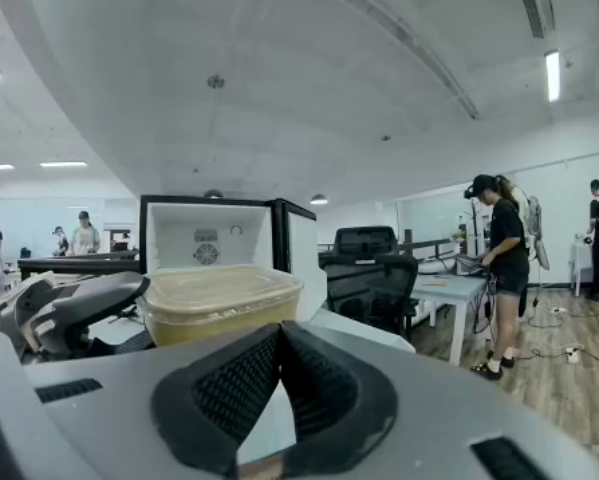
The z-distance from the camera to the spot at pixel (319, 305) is 80.9 cm.
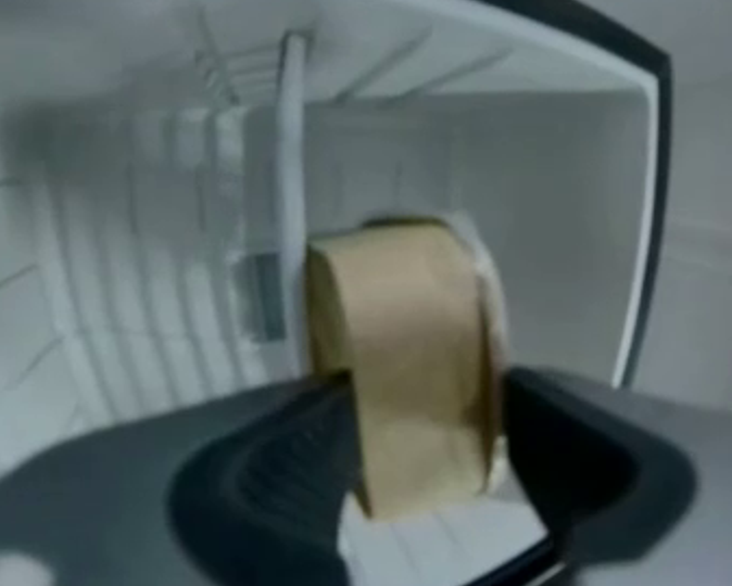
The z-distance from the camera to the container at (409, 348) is 9.7 cm.
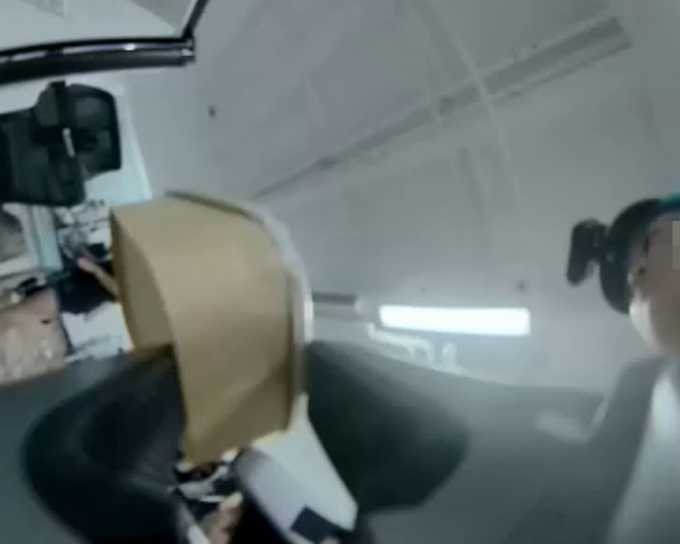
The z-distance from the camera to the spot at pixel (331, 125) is 273.0 cm.
